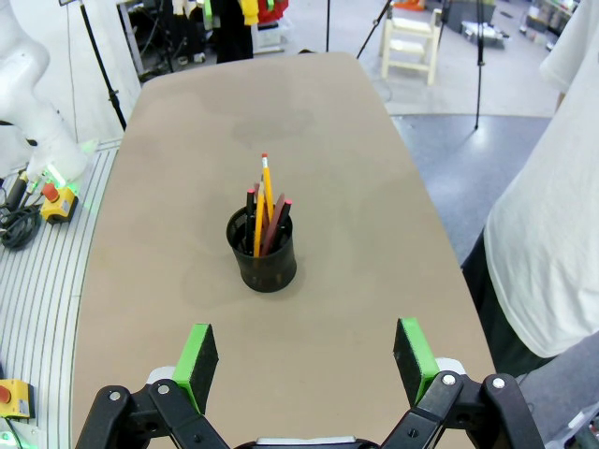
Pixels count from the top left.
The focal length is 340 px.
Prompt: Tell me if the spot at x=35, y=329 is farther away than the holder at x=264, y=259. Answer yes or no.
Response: Yes.

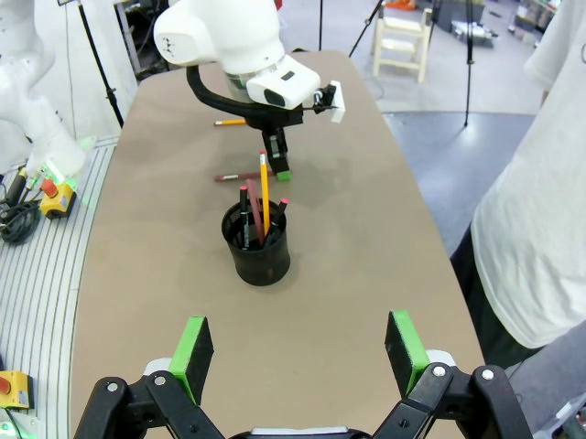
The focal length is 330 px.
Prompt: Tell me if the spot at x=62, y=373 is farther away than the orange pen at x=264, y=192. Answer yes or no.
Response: Yes.

